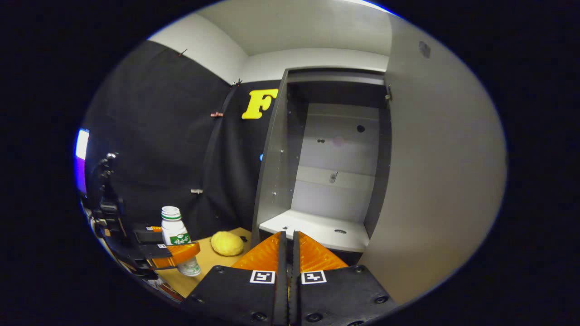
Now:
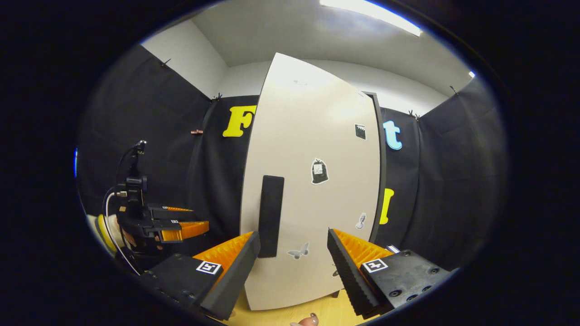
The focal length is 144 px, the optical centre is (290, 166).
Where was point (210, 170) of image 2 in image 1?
[228, 152]
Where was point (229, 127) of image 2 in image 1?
[249, 110]
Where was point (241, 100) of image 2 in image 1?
[260, 84]
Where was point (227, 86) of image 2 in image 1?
[247, 72]
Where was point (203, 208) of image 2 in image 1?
[218, 188]
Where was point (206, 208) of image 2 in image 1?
[221, 187]
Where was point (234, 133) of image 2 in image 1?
[253, 115]
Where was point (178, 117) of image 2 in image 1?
[197, 101]
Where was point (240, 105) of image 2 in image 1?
[260, 89]
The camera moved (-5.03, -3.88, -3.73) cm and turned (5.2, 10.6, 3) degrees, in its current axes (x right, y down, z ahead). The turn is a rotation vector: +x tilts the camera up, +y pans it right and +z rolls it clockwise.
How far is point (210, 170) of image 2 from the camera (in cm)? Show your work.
Match in image 1: (228, 152)
Lens distortion: too large to triangulate
Depth ≈ 85.0 cm
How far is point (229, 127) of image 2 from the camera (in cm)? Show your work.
Match in image 1: (249, 110)
Lens distortion: too large to triangulate
Depth ≈ 92.6 cm
